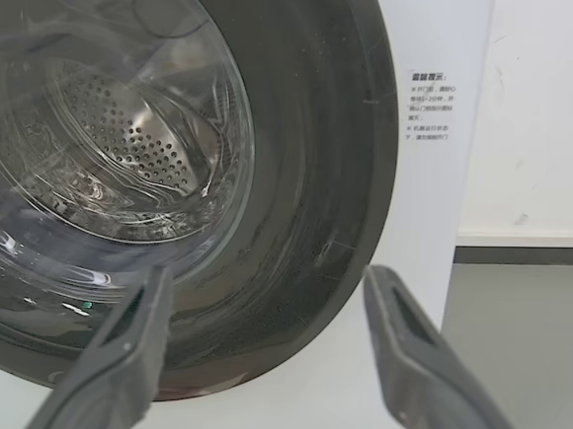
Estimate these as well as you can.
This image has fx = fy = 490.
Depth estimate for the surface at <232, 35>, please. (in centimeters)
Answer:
It's 31.6 centimeters away.
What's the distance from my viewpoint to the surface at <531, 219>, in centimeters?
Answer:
I'd estimate 103.6 centimeters.
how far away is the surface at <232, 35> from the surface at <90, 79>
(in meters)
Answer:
Around 0.159 meters.
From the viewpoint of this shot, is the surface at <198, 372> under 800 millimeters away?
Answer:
Yes.
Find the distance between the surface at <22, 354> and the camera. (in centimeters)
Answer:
Roughly 44.9 centimeters.
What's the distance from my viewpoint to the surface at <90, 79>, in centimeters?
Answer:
Roughly 40.7 centimeters.
